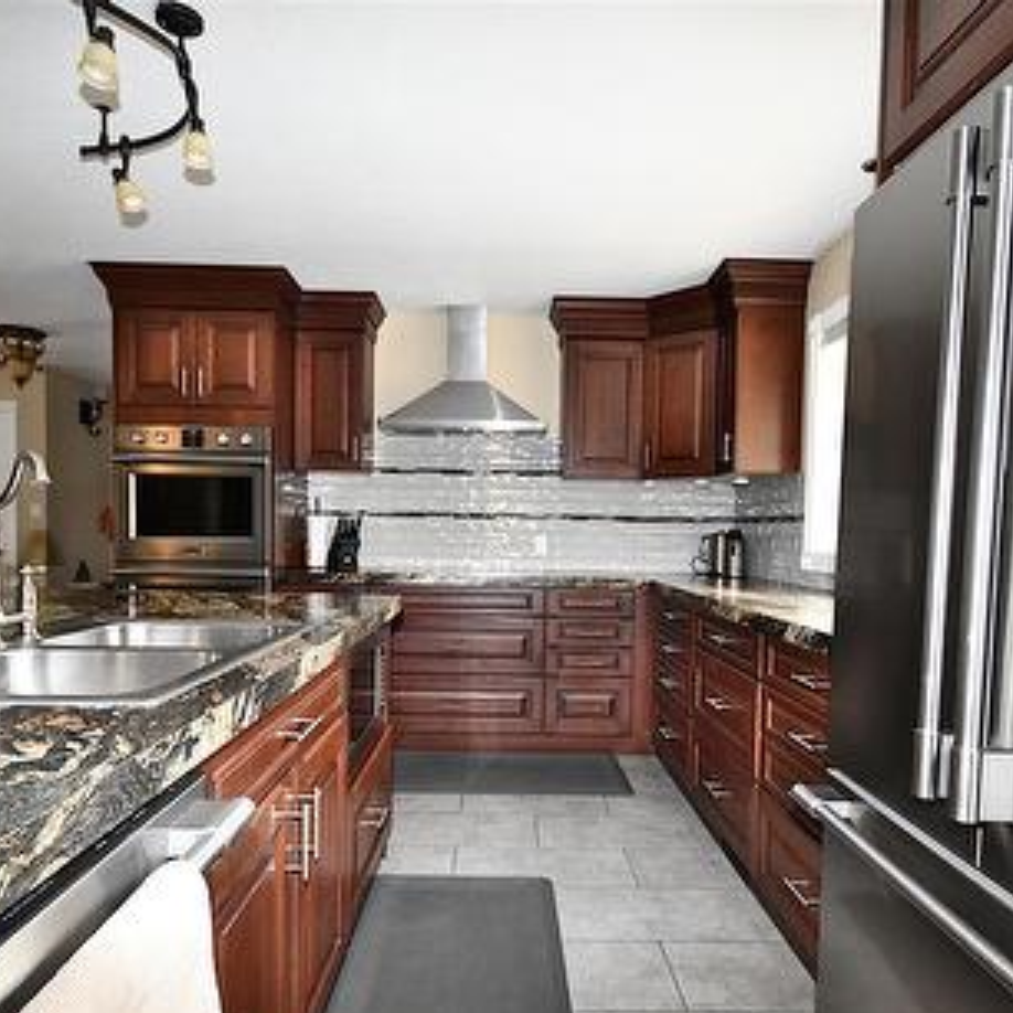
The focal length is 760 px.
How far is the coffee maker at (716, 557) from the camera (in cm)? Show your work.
Opposite edges: (692, 562), (747, 562)
Physical size: about 30.5 cm
Size in the image = 747 - 692 = 55 px
Depth = focal length * physical size / size in the image = 760 * 30.5 / 55 = 421.5 cm
